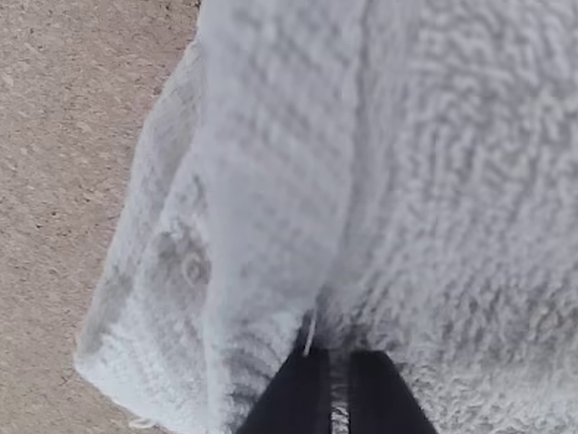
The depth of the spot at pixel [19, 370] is 16.1cm.
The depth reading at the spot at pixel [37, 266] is 15.2cm.
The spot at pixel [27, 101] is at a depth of 14.0cm.
